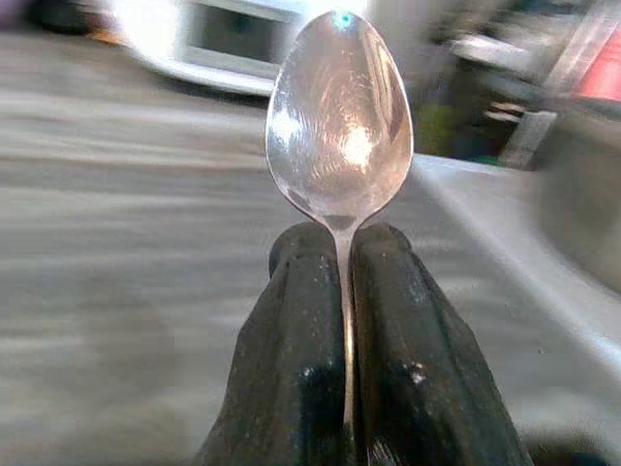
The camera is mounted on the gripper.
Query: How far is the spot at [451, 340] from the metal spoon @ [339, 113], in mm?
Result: approx 75 millimetres
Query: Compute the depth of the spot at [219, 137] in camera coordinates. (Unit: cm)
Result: Approximately 44.4 centimetres.
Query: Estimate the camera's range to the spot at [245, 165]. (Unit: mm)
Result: Somewhere near 394 millimetres.
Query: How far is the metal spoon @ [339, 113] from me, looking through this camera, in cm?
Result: Estimated at 11.7 centimetres.
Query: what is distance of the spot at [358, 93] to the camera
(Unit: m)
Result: Roughly 0.117 metres.
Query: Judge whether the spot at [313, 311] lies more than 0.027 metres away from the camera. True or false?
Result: True.
